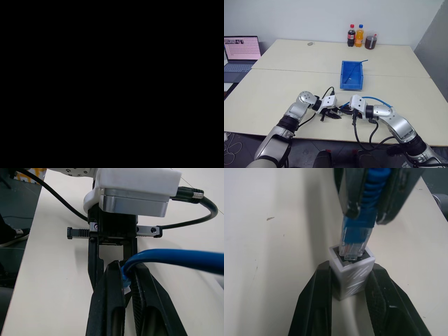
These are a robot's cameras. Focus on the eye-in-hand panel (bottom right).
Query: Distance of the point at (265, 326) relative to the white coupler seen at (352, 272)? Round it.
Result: 6 cm
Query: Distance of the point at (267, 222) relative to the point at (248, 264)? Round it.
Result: 4 cm
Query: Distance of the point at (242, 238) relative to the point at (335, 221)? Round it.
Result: 8 cm
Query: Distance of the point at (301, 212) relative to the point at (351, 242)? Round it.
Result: 8 cm
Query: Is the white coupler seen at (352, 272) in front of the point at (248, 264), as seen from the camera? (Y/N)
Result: Y
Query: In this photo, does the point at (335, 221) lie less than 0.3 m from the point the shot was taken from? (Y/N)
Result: Y
